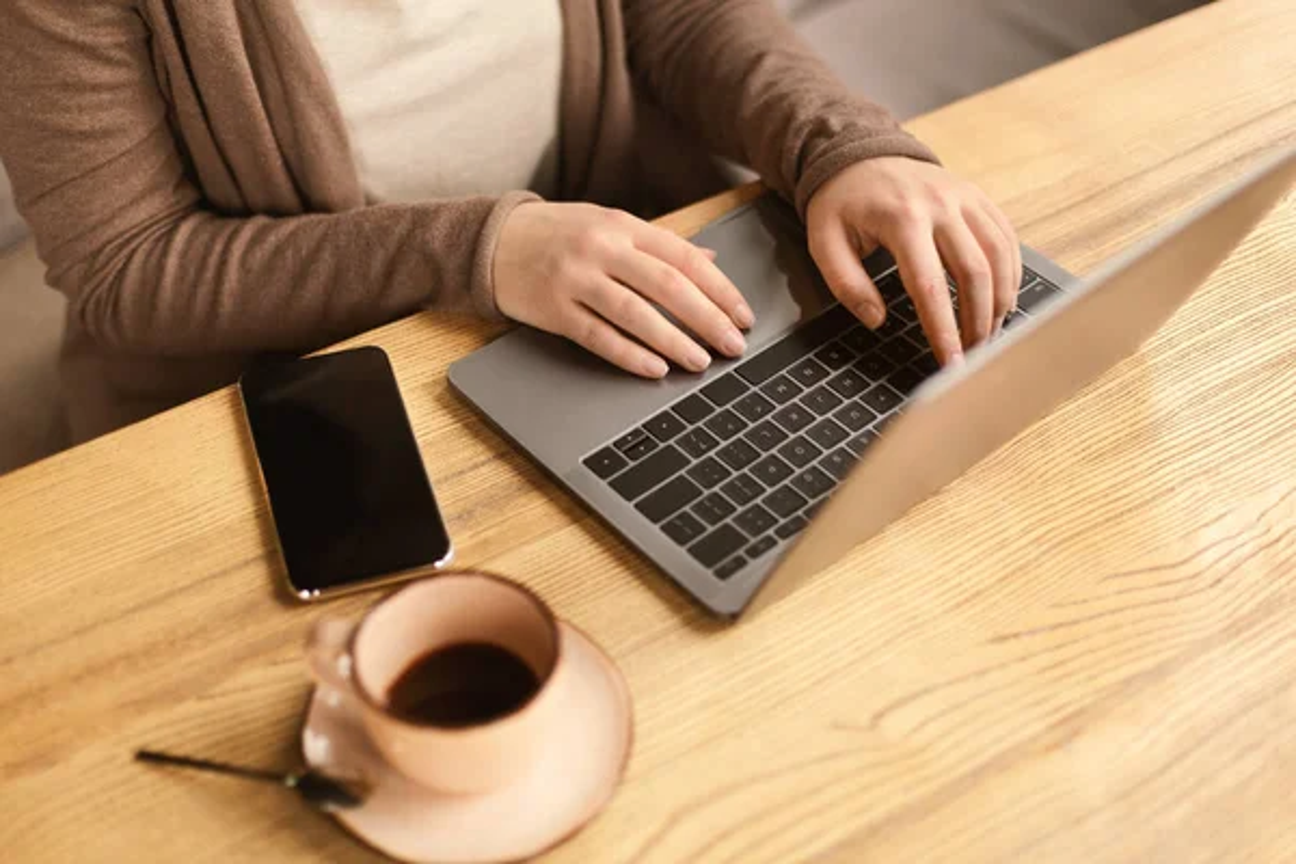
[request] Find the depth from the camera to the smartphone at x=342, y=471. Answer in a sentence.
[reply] The camera sees the smartphone at x=342, y=471 at a depth of 90.3cm.
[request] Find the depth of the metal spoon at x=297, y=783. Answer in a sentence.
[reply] The camera sees the metal spoon at x=297, y=783 at a depth of 77.8cm.
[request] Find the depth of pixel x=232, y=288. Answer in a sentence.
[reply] The camera sees pixel x=232, y=288 at a depth of 102.8cm.
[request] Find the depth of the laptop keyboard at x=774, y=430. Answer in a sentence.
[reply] The camera sees the laptop keyboard at x=774, y=430 at a depth of 92.6cm.
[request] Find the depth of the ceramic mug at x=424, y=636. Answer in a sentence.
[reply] The camera sees the ceramic mug at x=424, y=636 at a depth of 77.5cm.
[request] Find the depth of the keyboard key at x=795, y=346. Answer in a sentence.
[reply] The camera sees the keyboard key at x=795, y=346 at a depth of 97.8cm.
